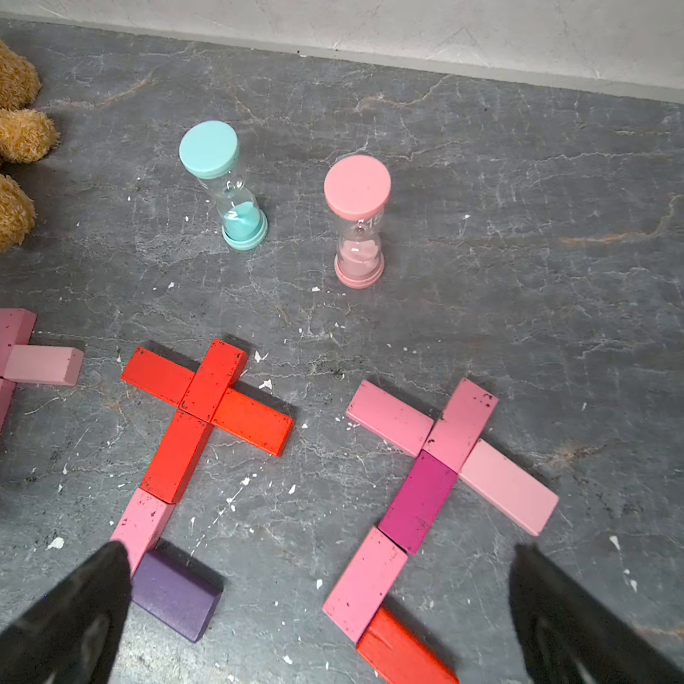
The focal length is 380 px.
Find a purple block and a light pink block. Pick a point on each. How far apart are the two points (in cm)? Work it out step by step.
Purple block: pixel (426, 488), depth ≈ 26.7 cm
Light pink block: pixel (491, 473), depth ≈ 26.5 cm
Gap in the image plane ≈ 4.5 cm
Depth gap = 26.7 − 26.5 = 0.2 cm
Straight-line distance = √(gap in the image plane² + depth gap²) = √(4.5² + 0.2²) = 4.5 cm
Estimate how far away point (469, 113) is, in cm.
38.4
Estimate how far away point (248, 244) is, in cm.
35.8
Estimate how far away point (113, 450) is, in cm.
31.5
